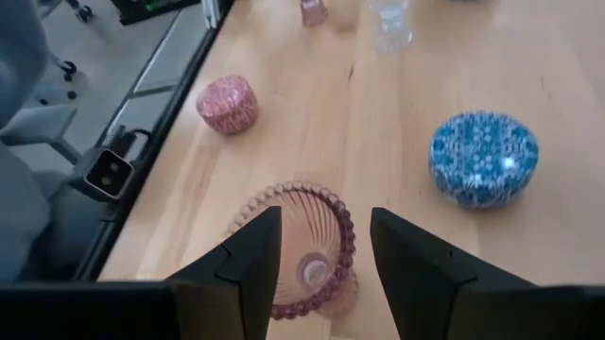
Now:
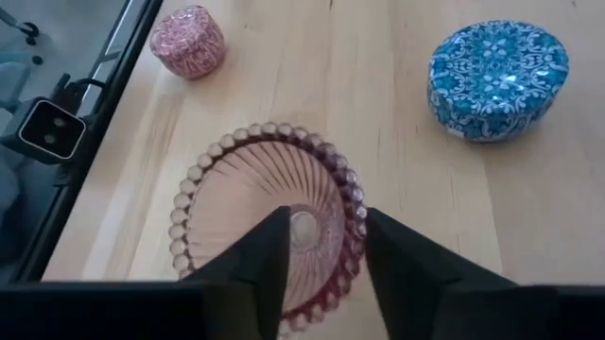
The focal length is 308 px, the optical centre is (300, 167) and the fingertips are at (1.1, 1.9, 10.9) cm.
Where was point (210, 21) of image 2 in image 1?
[248, 89]
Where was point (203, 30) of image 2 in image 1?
[242, 97]
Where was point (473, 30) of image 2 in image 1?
[465, 118]
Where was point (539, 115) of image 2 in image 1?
[517, 191]
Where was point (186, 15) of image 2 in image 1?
[229, 83]
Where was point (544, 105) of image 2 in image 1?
[521, 184]
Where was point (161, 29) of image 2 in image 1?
[206, 94]
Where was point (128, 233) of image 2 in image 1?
[166, 267]
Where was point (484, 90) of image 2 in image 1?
[473, 168]
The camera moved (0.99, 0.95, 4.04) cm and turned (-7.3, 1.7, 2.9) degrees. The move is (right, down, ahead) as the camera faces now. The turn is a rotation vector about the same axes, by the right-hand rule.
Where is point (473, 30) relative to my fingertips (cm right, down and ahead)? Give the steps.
Same point in image 1: (465, 118)
Lens distortion: small
With the camera's turn undone = (465, 118) rotated by (7.3, -1.7, -2.9) degrees = (455, 70)
Shift in y = 70 - 30 = 40 px
Pixels from centre = 70 - 167 = -97 px
Depth = (focal length · move down - pixels from centre · move ahead) / shift = (308 · 0.95 - (-97) · 4.04) / 40 = (292.6 - (-391.88)) / 40 = 684.48 / 40 = 17.1 cm
Right of the camera = (x - centre x) · depth / focal length = (473 - 300) · 17.1 / 308 = 9.6 cm
Down from the camera = (y - centre y) · depth / focal length = (30 - 167) · 17.1 / 308 = -7.6 cm
Offset = (right, down, depth) - fingertips = (9.6, -7.6, 17.1) - (1.1, 1.9, 10.9) = (8.5, -9.5, 6.2) cm
Between the fingers? no
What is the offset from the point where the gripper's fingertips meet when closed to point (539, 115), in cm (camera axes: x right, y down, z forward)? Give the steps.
Same point in image 1: (517, 191)
Lens distortion: small
With the camera's turn undone = (517, 191) rotated by (7.3, -1.7, -2.9) degrees = (504, 141)
Shift in x = 504 - 539 = -35 px
Pixels from centre = 504 - 300 = 204 px
Depth = (focal length · move right - pixels from centre · move ahead) / shift = (308 · 0.99 - 204 · 4.04) / (-35) = (304.92 - 824.16) / (-35) = -519.24 / (-35) = 14.8 cm
Right of the camera = (x - centre x) · depth / focal length = (539 - 300) · 14.8 / 308 = 11.5 cm
Down from the camera = (y - centre y) · depth / focal length = (115 - 167) · 14.8 / 308 = -2.5 cm
Offset = (right, down, depth) - fingertips = (11.5, -2.5, 14.8) - (1.1, 1.9, 10.9) = (10.4, -4.4, 3.9) cm
Between the fingers? no
